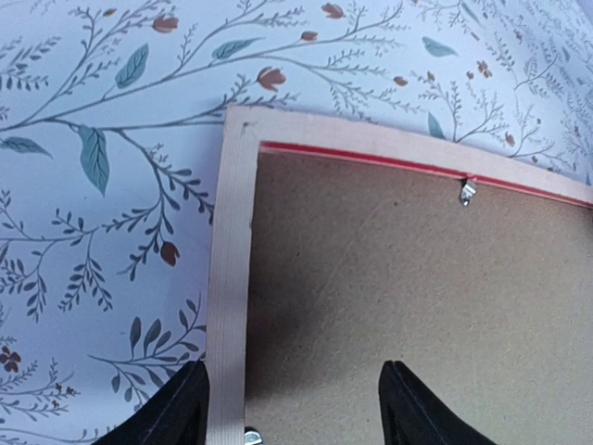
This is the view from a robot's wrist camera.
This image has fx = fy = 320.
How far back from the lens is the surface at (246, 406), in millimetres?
The depth is 117 millimetres.
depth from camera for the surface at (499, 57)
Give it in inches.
Depth: 8.2 inches.
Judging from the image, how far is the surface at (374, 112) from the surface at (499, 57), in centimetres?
16.1 centimetres or so.
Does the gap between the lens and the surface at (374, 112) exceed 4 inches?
Yes
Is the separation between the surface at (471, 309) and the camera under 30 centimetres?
Yes
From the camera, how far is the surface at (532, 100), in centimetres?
Somewhere near 20.7 centimetres.
